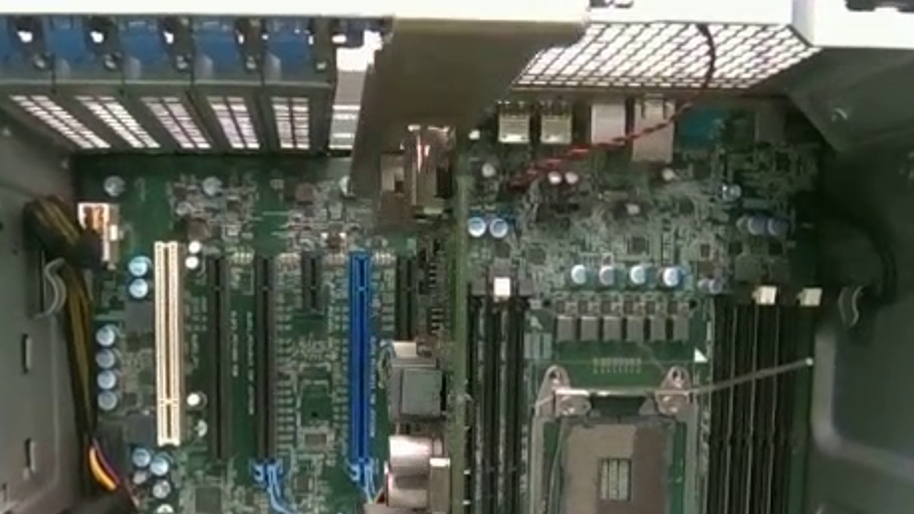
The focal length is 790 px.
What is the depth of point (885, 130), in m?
0.269
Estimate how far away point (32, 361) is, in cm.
28.8
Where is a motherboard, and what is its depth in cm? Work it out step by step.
Position in the image: (261, 303)
Endpoints: (96, 367), (800, 402)
Size in pixels = sqrt((800 - 96)**2 + (402 - 367)**2) = 705 px
Real size ~ 31.2 cm
Depth = focal length * real size / size in pixels = 790 * 31.2 / 705 = 35.0 cm
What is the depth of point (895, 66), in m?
0.237
